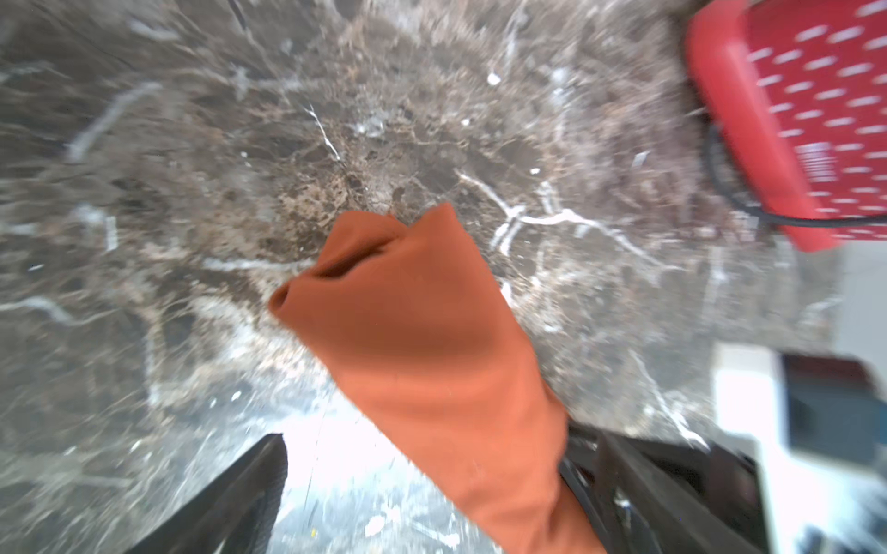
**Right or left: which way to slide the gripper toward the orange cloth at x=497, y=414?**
Right, judging by the image.

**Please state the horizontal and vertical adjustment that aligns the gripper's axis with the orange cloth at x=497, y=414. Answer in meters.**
The gripper should go 0.026 m to the right and 0.028 m down.

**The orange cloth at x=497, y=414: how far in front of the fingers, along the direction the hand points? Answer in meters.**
0.037 m in the pointing direction.

